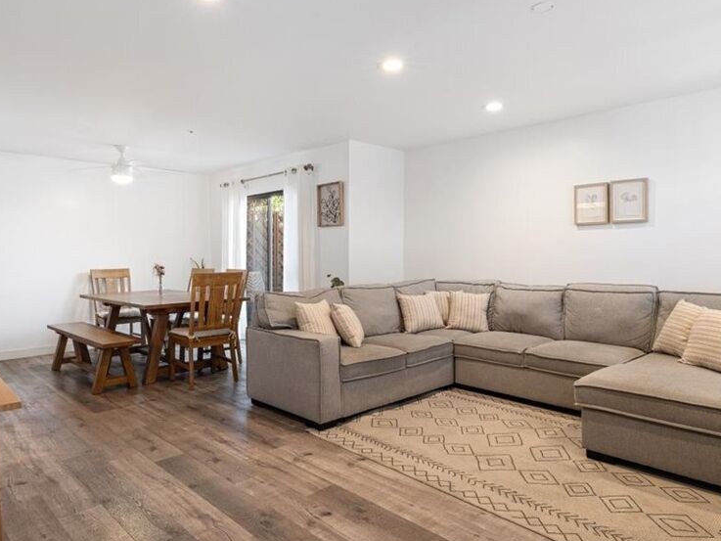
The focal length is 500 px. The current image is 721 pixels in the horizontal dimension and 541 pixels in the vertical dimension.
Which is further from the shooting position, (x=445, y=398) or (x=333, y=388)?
(x=445, y=398)

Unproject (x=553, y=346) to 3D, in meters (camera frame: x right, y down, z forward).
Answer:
(1.48, 0.60, 3.85)

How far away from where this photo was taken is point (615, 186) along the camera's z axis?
432 cm

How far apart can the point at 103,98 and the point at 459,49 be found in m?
2.77

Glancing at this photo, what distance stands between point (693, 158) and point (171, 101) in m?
4.13

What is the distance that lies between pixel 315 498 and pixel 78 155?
215 inches

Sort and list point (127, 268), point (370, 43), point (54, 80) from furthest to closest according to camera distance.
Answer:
point (127, 268) > point (54, 80) > point (370, 43)

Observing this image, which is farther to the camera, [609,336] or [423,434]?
[609,336]

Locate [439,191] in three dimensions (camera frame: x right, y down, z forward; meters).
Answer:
(0.88, -0.87, 5.62)

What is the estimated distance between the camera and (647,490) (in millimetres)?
2464

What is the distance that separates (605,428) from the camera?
9.07 feet

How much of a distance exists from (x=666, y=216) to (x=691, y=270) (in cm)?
46

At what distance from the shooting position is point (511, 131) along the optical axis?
5.03 metres

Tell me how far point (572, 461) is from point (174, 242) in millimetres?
6174

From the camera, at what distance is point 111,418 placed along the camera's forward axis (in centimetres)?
356

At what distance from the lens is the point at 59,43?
2.98 m

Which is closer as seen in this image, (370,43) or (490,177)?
(370,43)

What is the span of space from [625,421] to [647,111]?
272 cm

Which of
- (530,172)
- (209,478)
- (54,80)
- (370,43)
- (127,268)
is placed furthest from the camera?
(127,268)

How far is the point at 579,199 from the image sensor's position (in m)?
4.52

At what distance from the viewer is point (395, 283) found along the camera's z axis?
527 cm

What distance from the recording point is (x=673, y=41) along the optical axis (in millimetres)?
3029

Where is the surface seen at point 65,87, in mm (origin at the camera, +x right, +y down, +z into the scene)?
(-2195, -1348, 3720)
